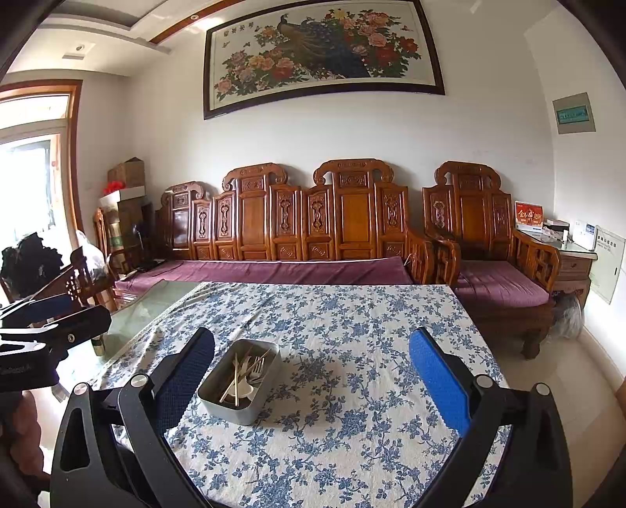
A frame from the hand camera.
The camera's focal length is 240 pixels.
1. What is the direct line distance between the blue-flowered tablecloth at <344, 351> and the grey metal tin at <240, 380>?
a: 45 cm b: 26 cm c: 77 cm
b
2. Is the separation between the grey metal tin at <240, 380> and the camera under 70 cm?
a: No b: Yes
b
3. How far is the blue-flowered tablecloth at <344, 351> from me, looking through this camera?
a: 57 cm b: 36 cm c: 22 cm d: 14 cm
a
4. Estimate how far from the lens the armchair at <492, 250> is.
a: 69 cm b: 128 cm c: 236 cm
b
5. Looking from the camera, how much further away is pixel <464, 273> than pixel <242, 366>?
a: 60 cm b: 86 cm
a
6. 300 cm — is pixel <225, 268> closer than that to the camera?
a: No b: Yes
b
